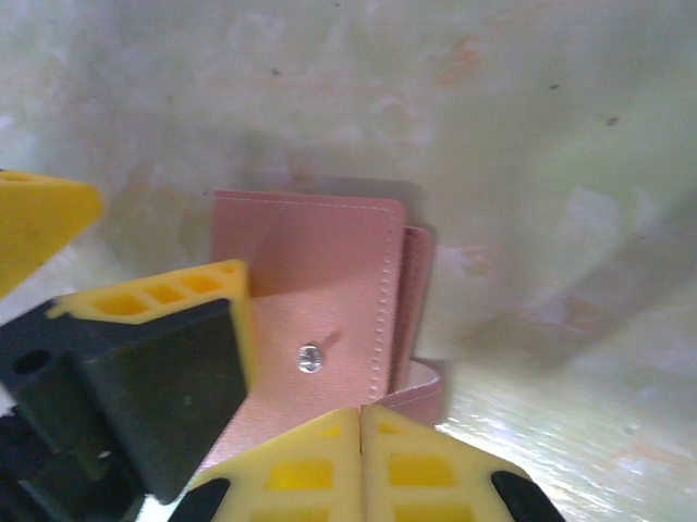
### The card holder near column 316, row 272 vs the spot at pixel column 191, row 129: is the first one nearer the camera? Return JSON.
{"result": true}

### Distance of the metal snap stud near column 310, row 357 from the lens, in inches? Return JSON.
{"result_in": 5.6}

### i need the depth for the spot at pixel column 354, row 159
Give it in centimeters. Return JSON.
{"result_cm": 13.9}

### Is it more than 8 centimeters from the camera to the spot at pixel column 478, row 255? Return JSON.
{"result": true}

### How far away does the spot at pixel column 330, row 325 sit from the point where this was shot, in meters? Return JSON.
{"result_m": 0.138}

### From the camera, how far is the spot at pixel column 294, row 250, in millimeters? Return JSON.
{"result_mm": 141}

